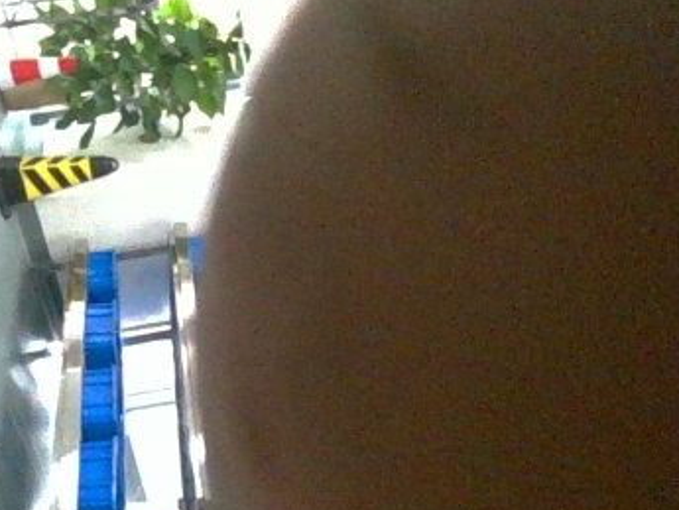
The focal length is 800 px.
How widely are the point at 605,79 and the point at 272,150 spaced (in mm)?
30

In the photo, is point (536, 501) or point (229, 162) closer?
point (536, 501)

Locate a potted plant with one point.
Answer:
(142,50)

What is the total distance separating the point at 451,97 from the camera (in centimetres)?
6.6

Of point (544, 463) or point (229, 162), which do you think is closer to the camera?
point (544, 463)

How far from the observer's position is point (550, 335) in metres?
0.061

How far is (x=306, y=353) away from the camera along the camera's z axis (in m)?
0.071

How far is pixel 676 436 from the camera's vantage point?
0.058 meters

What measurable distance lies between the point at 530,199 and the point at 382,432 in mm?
22

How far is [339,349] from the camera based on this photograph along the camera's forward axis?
6.8 cm

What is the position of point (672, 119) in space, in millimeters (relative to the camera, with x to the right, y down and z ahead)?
(24, -10, 61)

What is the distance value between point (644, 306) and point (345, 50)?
34 millimetres

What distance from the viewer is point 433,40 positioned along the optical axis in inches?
2.68

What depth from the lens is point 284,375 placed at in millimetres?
72

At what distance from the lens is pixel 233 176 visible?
0.264 ft

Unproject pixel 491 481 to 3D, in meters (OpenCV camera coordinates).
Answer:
(0.012, 0.018, 0.062)
